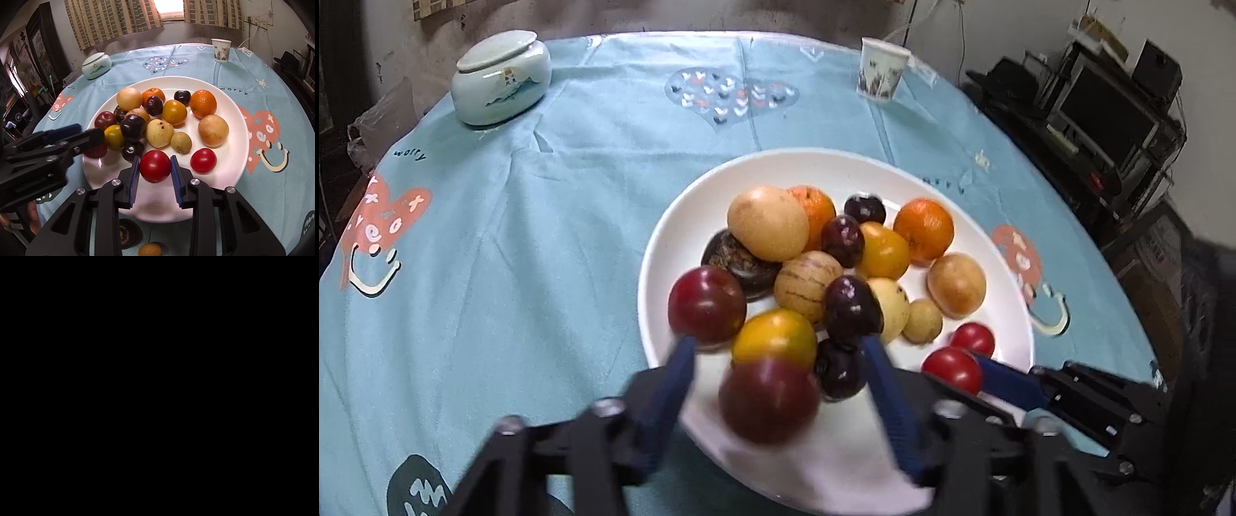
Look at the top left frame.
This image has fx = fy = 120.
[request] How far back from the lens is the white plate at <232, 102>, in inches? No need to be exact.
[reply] The camera is 7 inches from the white plate at <232, 102>.
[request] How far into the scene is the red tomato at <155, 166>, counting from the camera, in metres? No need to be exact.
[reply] 0.10 metres.
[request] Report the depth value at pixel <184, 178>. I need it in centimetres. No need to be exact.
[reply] That's 8 centimetres.
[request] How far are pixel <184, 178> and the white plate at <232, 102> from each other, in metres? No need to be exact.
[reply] roughly 0.15 metres
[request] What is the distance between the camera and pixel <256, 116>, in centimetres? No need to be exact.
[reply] Its depth is about 17 centimetres.
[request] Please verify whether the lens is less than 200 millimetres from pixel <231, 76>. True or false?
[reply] False.
